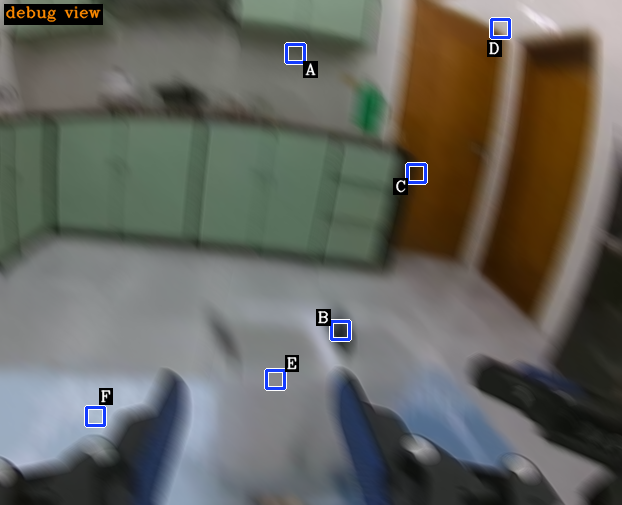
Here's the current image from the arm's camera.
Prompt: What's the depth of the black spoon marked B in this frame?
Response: Approx. 0.28 meters.

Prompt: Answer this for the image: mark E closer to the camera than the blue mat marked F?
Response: Yes.

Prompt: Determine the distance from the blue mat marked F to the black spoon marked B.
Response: Approx. 0.24 meters.

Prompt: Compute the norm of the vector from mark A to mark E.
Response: Approx. 2.45 meters.

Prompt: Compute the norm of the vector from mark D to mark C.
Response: Approx. 1.55 meters.

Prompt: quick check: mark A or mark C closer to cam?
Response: Mark A.

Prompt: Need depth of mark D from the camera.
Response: Approx. 2.24 meters.

